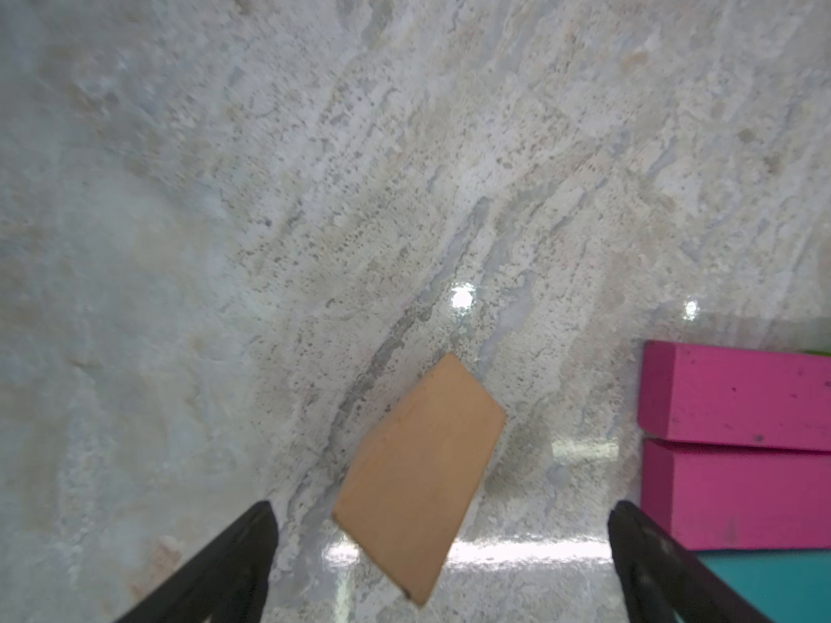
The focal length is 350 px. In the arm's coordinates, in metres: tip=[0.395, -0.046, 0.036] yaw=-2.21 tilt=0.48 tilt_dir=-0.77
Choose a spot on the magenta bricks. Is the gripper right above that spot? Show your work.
Magenta bricks: pixel (741, 397)
Going straight down, the gripper lands at: (440, 477)
Offset right in the image: about 0.094 m
Offset up in the image: about 0.026 m
Image right, in the arm's axes = (cos(yaw), sin(yaw)) = (cos(-2.21), sin(-2.21)) = (-0.597, -0.803)
Image up, in the arm's axes = (-sin(yaw), cos(yaw)) = (0.803, -0.597)
Move = offset right * image right + offset up * image up = 0.094 * (-0.597, -0.803) + 0.026 * (0.803, -0.597) = (-0.035, -0.091) m
Goal = tip + move = (0.395, -0.046) + (-0.035, -0.091) = (0.360, -0.137) m
Length of the move = sqrt((-0.035)^2 + (-0.091)^2) = 0.097 m
Lined up (within 0.02 m)? 0.097 >= 0.02, so no
